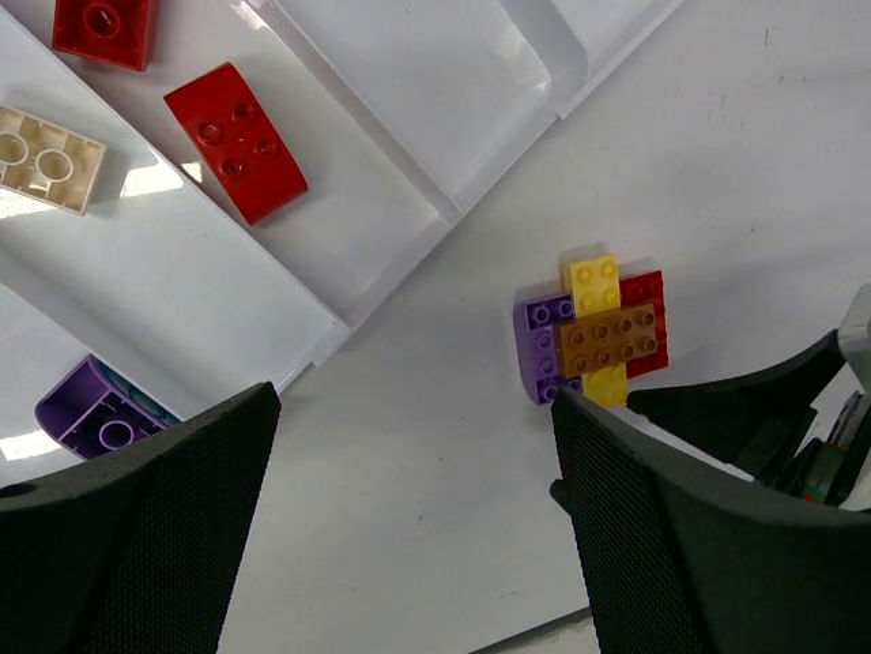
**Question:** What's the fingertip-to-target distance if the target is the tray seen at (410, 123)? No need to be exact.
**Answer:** about 179 millimetres

